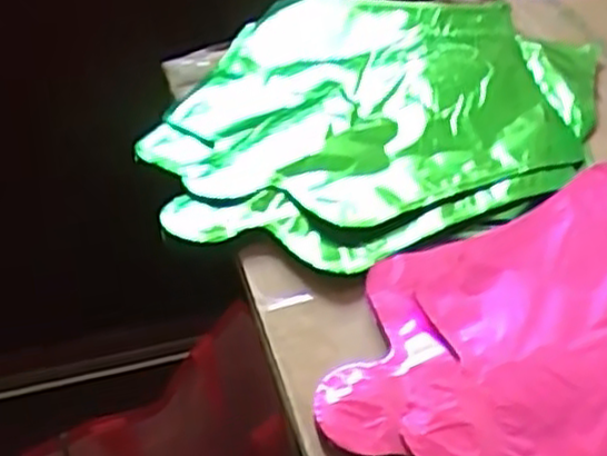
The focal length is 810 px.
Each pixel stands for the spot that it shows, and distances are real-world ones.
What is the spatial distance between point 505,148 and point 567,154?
1.49 inches

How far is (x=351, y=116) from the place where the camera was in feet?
1.602

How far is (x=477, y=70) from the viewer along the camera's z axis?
52.3 centimetres

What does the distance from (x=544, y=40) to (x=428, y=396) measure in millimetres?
344

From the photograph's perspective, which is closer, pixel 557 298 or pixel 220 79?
pixel 557 298

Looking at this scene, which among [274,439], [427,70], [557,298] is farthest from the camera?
[274,439]

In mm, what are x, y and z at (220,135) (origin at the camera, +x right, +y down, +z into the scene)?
(-48, -53, 470)

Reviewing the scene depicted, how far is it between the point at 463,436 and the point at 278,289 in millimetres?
118

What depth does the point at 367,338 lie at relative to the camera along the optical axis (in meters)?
0.370

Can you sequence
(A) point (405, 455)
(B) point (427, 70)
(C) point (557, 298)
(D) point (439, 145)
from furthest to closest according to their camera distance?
(B) point (427, 70)
(D) point (439, 145)
(C) point (557, 298)
(A) point (405, 455)

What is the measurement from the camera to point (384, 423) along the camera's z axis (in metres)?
0.323

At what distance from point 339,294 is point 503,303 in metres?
0.078

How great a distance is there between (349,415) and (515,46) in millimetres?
337

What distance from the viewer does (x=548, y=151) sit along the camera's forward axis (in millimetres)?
464

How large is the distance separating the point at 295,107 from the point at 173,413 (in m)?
0.435

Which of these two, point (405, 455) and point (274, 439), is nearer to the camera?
point (405, 455)

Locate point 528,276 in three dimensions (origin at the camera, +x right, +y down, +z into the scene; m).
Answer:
(0.109, 0.023, 0.385)

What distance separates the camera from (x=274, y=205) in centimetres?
42.6

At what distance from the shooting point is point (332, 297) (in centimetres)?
38.8

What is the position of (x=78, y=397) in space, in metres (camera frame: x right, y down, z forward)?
(-0.355, 0.268, 1.293)

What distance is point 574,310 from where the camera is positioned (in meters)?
0.369

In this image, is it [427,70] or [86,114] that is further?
[86,114]

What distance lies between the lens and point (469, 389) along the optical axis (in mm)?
336
